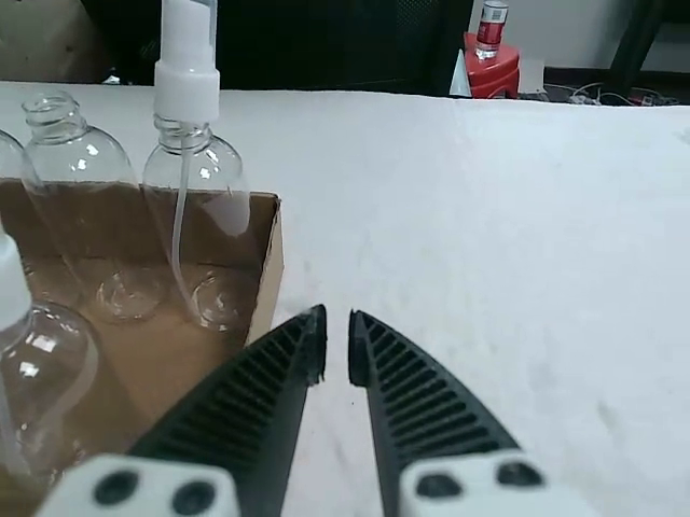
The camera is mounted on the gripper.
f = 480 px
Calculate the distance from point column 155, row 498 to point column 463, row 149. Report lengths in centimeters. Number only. 44.2
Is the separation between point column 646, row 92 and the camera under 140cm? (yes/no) no
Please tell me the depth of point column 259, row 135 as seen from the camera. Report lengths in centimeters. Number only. 46.0
